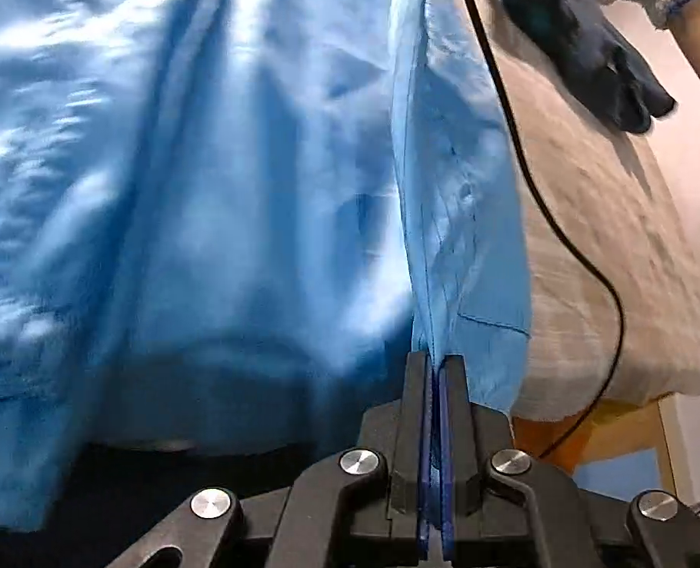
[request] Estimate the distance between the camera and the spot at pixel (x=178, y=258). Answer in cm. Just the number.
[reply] 13.1
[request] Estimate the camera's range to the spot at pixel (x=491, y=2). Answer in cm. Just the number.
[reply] 43.9
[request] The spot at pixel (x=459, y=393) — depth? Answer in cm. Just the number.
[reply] 10.1
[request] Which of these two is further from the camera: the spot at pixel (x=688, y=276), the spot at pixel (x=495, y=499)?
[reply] spot at pixel (x=688, y=276)
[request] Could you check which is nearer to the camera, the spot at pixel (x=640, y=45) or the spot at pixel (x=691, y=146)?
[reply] spot at pixel (x=691, y=146)
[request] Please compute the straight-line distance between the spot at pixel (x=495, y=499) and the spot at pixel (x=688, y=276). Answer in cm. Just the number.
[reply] 58.9
